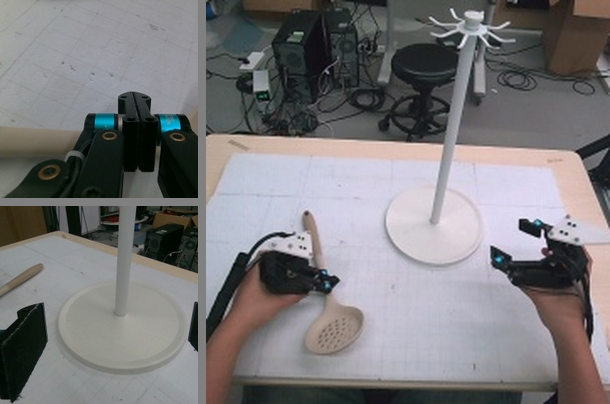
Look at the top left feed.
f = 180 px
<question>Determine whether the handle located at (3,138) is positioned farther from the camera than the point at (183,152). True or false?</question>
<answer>True.</answer>
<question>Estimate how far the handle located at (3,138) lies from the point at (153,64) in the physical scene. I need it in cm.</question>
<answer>Approximately 12.1 cm.</answer>
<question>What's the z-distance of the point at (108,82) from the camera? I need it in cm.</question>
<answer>Approximately 13.9 cm.</answer>
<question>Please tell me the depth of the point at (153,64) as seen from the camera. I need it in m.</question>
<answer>Approximately 0.151 m.</answer>
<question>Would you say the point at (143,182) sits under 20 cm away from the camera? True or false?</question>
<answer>True.</answer>
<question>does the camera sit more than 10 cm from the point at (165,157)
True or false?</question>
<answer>False.</answer>
